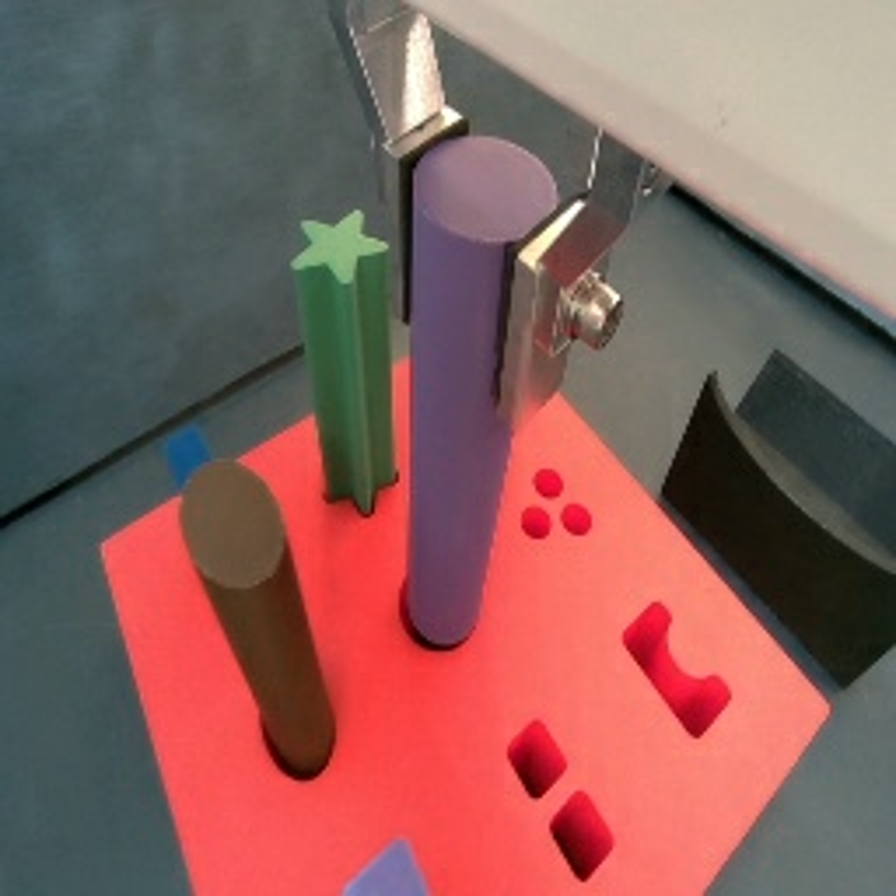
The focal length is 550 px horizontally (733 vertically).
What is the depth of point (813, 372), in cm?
39.6
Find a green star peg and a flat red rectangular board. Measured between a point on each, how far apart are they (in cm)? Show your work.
Green star peg: at (344, 351), depth: about 21.0 cm
Flat red rectangular board: at (719, 799), depth: about 20.4 cm
Difference in the image plane: about 19.0 cm
Depth difference = 21.0 - 20.4 = 0.6 cm
Total distance = sqrt(difference in the image plane^2 + depth difference^2) = sqrt(19.0^2 + 0.6^2) = 19.0 cm
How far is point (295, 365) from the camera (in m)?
0.385
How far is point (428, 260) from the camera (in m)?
0.122
